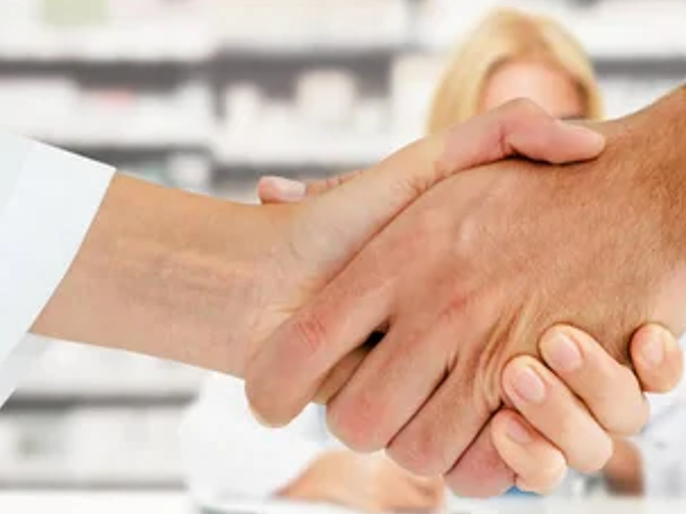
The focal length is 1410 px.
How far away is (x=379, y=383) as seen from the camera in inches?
47.3

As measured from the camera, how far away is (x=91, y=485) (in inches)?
198

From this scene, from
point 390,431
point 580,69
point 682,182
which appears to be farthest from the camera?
point 580,69

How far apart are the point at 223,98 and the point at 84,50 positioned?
501 millimetres

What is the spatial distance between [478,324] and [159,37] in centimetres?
390

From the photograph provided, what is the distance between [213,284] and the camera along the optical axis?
1214mm

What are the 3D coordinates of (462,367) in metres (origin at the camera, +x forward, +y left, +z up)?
(1.20, -0.10, -0.09)

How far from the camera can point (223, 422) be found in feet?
9.46

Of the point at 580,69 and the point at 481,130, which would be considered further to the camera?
the point at 580,69

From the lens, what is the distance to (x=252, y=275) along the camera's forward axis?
1.23 m

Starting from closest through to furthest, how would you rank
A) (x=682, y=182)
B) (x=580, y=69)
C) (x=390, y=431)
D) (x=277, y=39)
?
(x=682, y=182) → (x=390, y=431) → (x=580, y=69) → (x=277, y=39)

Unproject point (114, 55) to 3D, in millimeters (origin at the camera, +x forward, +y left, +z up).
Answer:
(4962, 784, 694)

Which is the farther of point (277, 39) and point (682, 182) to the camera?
point (277, 39)

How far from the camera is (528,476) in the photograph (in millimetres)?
1209

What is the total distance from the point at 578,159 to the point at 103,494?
5.35 feet

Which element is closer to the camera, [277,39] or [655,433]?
[655,433]

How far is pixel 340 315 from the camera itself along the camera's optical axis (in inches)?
47.1

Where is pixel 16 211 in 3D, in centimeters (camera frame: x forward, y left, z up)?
(113, 25, 4)

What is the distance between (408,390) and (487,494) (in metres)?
0.13

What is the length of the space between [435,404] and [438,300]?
0.32 feet

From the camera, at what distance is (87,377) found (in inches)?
197

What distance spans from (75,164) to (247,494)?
158 cm

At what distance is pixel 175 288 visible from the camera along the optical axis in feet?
3.94
